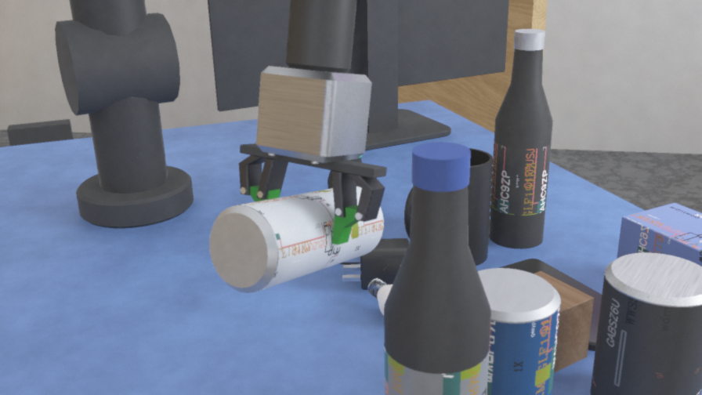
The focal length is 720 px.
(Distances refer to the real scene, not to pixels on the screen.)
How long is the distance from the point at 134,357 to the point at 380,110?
67.3 centimetres

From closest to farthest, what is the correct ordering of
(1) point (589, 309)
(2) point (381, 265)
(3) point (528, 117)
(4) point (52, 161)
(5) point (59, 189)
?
(1) point (589, 309) → (2) point (381, 265) → (3) point (528, 117) → (5) point (59, 189) → (4) point (52, 161)

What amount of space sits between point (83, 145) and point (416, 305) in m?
0.948

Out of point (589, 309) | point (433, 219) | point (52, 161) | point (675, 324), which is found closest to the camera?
point (433, 219)

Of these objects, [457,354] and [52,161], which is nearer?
[457,354]

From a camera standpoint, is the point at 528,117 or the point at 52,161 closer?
the point at 528,117

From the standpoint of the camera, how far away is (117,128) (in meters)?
0.844

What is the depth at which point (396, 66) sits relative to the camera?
3.811ft

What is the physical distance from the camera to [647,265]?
0.507 metres

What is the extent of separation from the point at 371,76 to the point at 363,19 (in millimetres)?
89

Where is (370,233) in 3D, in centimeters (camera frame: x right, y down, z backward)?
(1.4, 2.6, -50.5)

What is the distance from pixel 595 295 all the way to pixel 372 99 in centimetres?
58.3

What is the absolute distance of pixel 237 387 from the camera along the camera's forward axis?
0.566 meters

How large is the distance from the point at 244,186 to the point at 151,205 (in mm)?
402

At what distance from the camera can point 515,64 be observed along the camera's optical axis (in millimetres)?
737

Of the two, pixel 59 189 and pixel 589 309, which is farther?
pixel 59 189

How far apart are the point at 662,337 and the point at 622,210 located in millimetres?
435

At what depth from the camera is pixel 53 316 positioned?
2.213ft

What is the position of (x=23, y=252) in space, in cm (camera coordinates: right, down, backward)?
(-36.9, 6.2, -80.6)

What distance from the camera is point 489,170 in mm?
722

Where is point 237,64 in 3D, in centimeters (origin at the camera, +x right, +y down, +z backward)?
(-17.0, -19.8, -106.7)

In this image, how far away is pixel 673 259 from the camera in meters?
0.515

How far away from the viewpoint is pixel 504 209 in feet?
2.548
